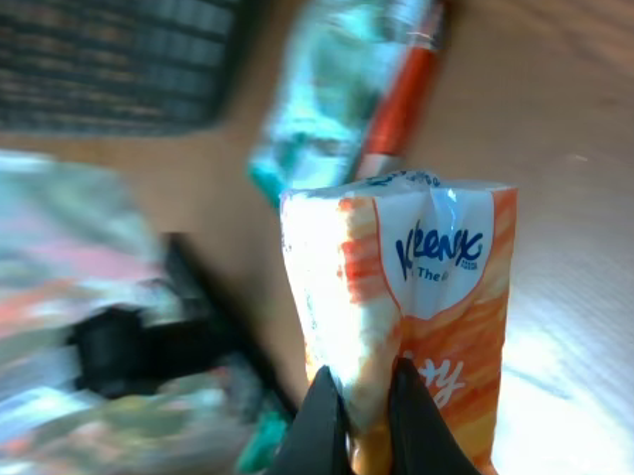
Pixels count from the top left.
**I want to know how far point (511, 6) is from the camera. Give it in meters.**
about 0.295 m

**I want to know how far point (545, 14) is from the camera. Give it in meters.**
about 0.277 m

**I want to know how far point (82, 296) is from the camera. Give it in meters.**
about 1.070 m

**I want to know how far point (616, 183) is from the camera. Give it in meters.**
about 0.246 m

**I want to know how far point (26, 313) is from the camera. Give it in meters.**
about 1.030 m

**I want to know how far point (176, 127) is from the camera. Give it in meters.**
about 0.547 m

